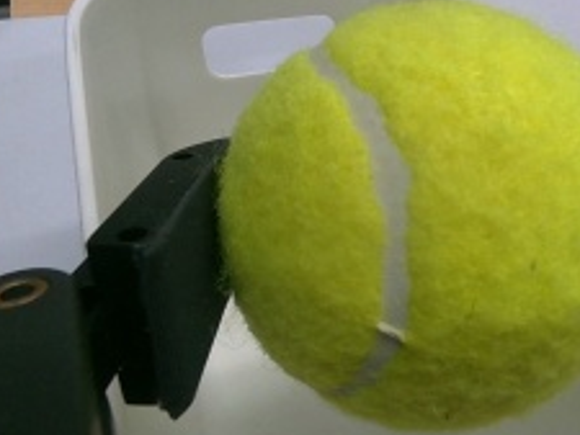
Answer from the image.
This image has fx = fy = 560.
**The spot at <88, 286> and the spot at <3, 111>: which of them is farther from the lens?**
The spot at <3, 111>.

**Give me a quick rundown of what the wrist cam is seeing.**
A fuzzy yellow-green tennis ball fills much of the right side, up against a black gripper finger on the left. Behind them is a white container with a rounded slot in its wall, sitting on a pale surface.

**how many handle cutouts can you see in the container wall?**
Just one

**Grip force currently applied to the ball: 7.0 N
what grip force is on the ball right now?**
7.0 N

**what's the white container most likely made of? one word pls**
Plastic

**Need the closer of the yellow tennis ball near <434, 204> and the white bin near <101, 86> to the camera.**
The yellow tennis ball.

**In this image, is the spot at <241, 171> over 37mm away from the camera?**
Yes.

